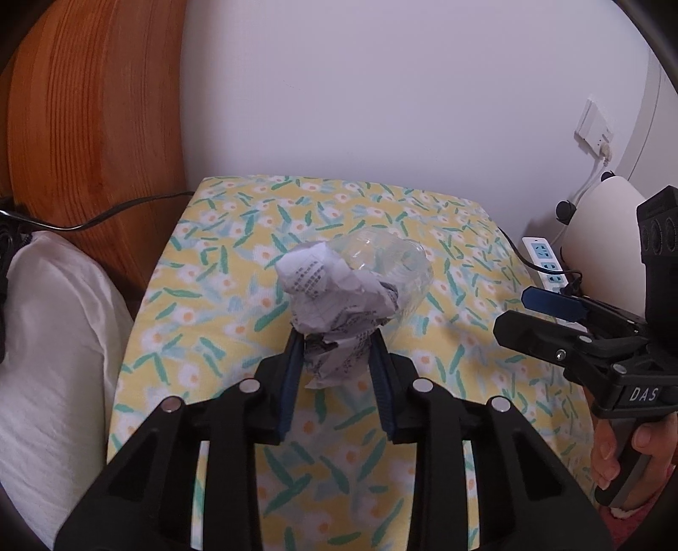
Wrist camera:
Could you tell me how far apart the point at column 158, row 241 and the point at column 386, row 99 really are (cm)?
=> Approximately 30.1 centimeters.
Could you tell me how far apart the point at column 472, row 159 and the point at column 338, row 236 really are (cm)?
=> Approximately 27.4 centimeters.
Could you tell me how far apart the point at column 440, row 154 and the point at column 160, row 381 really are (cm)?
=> Approximately 40.2 centimeters.
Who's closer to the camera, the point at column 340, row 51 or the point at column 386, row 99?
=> The point at column 340, row 51.
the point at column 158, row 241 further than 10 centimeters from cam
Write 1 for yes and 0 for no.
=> 1
